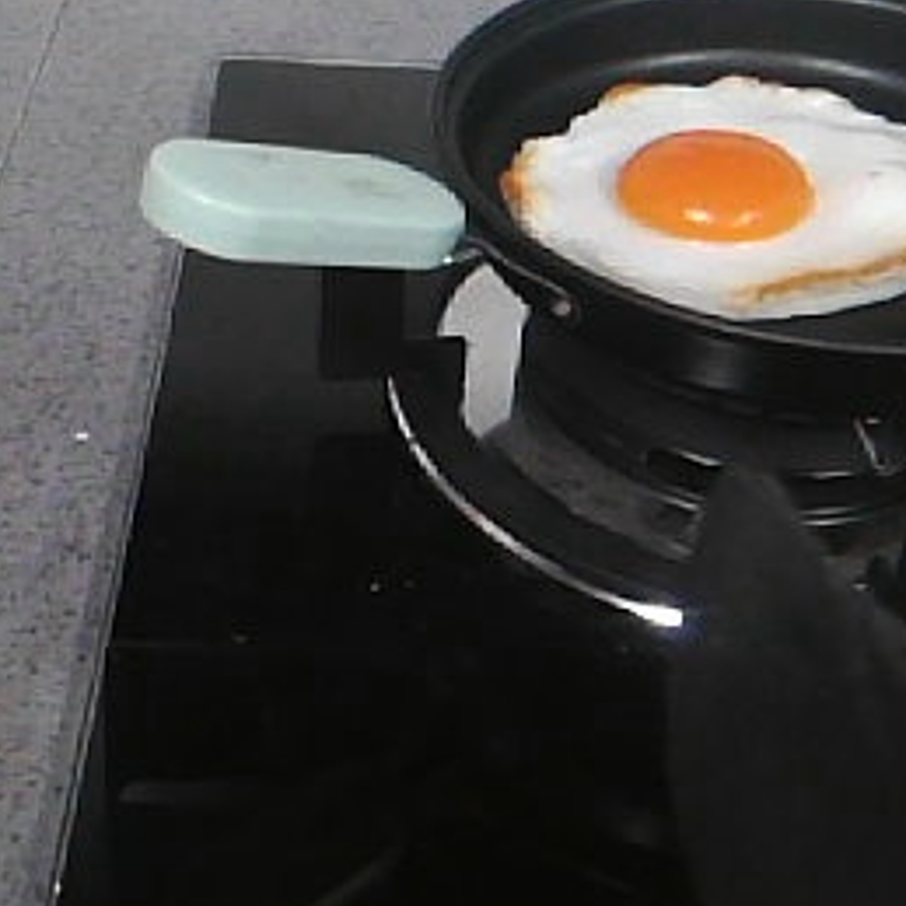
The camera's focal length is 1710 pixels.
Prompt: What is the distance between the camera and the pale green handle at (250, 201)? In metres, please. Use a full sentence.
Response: The pale green handle at (250, 201) appears at a camera distance of 0.299 metres.

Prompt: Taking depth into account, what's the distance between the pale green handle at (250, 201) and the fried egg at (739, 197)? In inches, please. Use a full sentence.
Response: In the real scene, the pale green handle at (250, 201) and the fried egg at (739, 197) are separated by 5.2 inches, point to point.

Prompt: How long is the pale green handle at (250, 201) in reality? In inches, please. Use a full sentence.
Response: A ruler laid along the pale green handle at (250, 201) would read about 2.4 inches.

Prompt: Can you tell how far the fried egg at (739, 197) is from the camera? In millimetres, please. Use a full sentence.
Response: The distance from the camera to the fried egg at (739, 197) is 378 millimetres.

